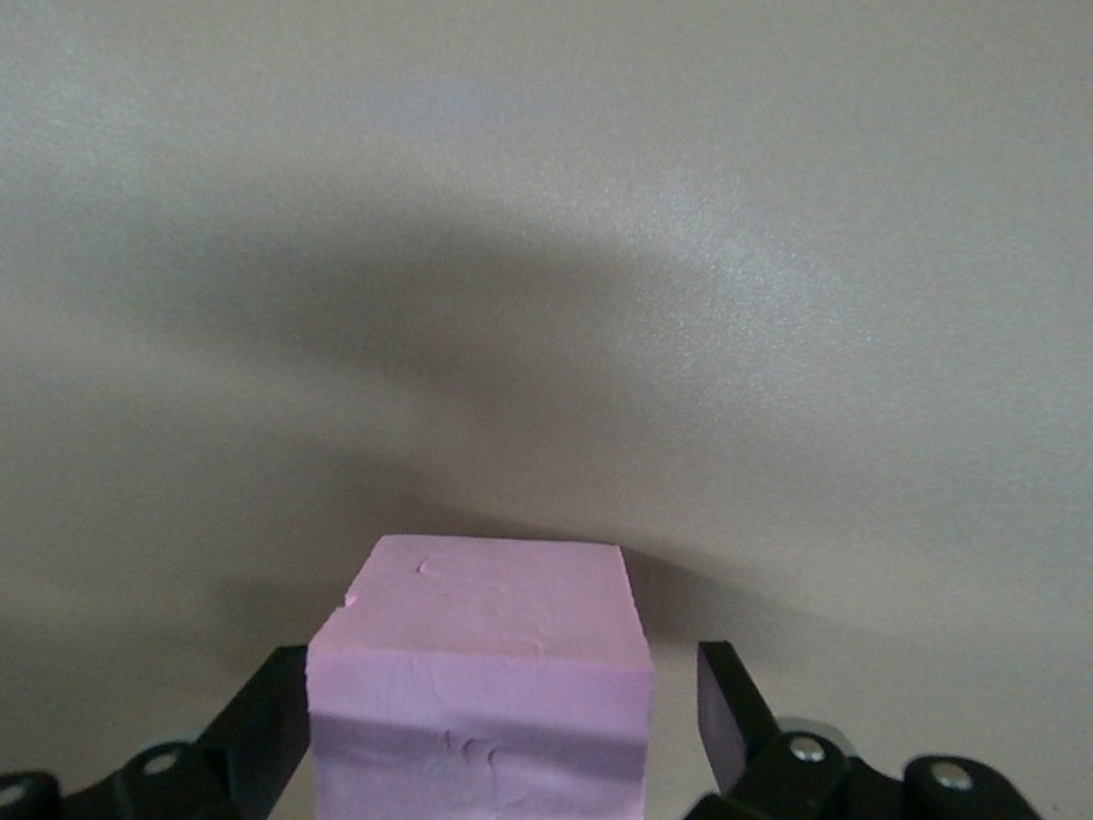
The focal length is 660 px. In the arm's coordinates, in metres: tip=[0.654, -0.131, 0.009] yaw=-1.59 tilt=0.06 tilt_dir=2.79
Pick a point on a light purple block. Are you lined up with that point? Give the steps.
Light purple block: at (480, 673)
Where the gripper would land: (506, 653)
Offset right in the picture: about -0.001 m
Offset up in the picture: about 0.019 m (as if seen from straight overhead; perspective puts the point's pixel below the landing spot)
Picture right, in the arm's axes = (cos(yaw), sin(yaw)) = (cos(-1.59), sin(-1.59)) = (-0.019, -1.000)
Picture up, in the arm's axes = (-sin(yaw), cos(yaw)) = (1.000, -0.019)
Move = offset right * picture right + offset up * picture up = -0.001 * (-0.019, -1.000) + 0.019 * (1.000, -0.019) = (0.019, 0.001) m
New position = tip + move = (0.654, -0.131) + (0.019, 0.001) = (0.673, -0.130) m
Length of the move = sqrt(0.019^2 + 0.001^2) = 0.019 m
Lined up (within 0.02 m)? 0.019 < 0.02, so yes
